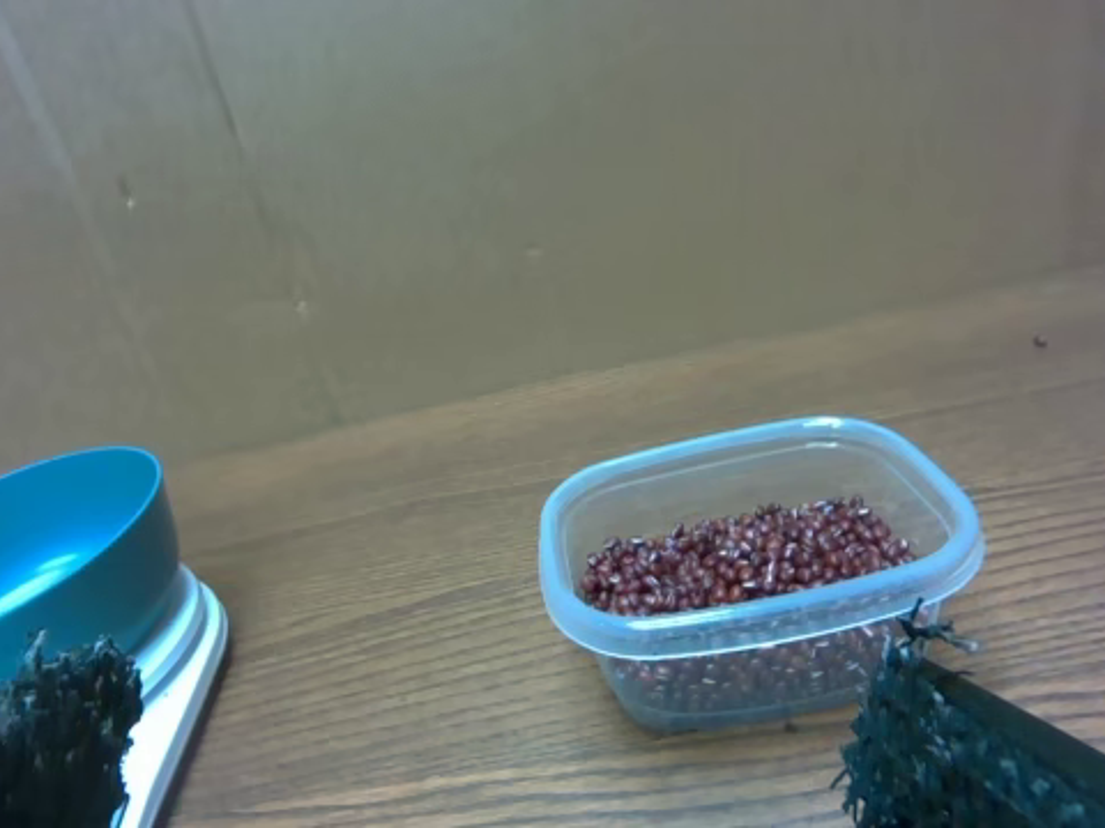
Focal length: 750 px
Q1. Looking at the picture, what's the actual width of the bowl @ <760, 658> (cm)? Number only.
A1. 15.2

